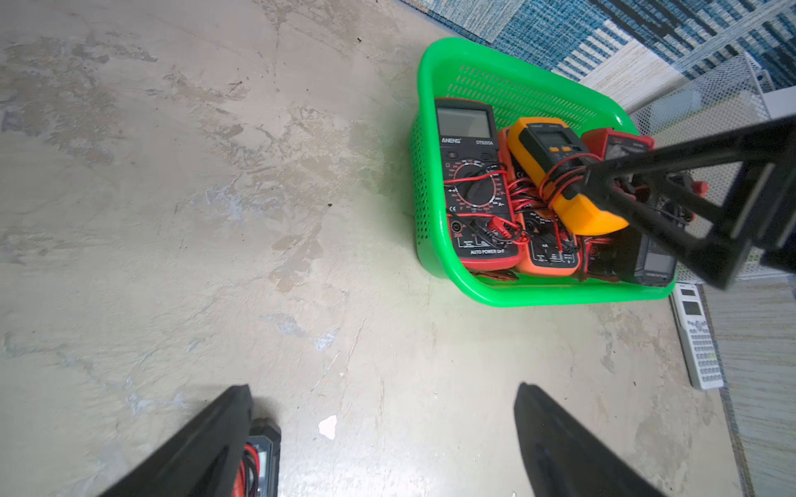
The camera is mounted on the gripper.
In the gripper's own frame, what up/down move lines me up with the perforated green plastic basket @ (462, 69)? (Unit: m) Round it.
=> Up 0.11 meters.
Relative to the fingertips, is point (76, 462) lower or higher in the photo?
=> Lower.
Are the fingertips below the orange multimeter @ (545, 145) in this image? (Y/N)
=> Y.
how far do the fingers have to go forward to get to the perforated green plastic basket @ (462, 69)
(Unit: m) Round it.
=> ~0.30 meters.
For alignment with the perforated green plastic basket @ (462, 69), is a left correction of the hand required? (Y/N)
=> N.
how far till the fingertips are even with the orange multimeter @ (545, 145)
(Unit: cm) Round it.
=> ~23 centimeters.
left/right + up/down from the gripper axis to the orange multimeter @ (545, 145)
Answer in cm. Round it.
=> Right 17 centimeters, up 4 centimeters.
